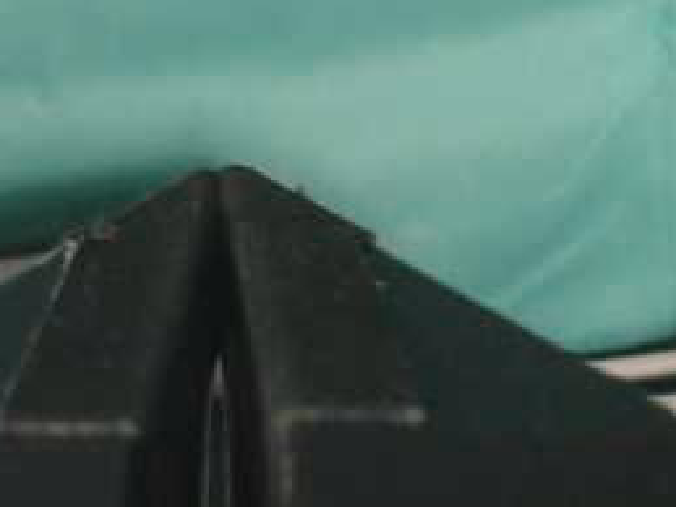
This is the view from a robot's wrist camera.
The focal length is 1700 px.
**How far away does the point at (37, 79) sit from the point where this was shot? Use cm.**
About 40.1 centimeters

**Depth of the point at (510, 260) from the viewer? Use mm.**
About 447 millimeters

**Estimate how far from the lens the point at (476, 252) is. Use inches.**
About 17.5 inches

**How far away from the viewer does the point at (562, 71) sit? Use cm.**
About 42.6 centimeters

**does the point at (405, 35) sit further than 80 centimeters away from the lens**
No

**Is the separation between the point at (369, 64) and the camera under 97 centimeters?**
Yes

